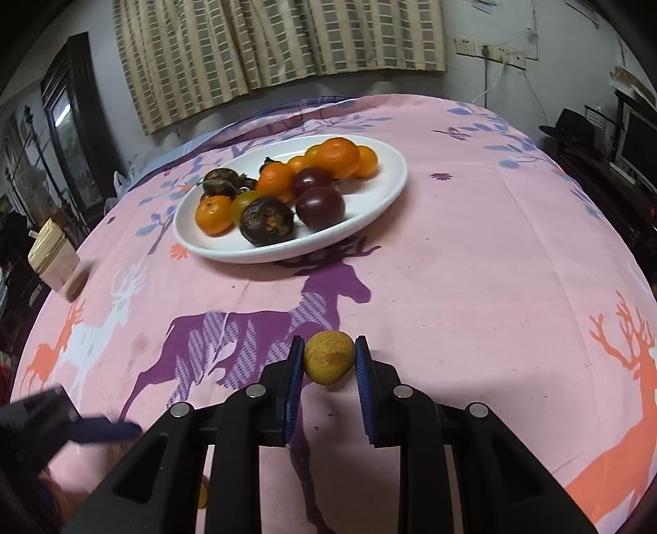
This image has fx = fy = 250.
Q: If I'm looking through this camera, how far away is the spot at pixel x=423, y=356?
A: 132 millimeters from the camera.
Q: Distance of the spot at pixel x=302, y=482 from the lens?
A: Depth: 97 millimeters.
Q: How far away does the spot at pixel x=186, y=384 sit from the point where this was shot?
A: Roughly 144 millimeters from the viewpoint.
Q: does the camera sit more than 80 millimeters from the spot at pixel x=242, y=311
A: Yes
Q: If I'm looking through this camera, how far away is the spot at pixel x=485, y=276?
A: Around 156 millimeters.
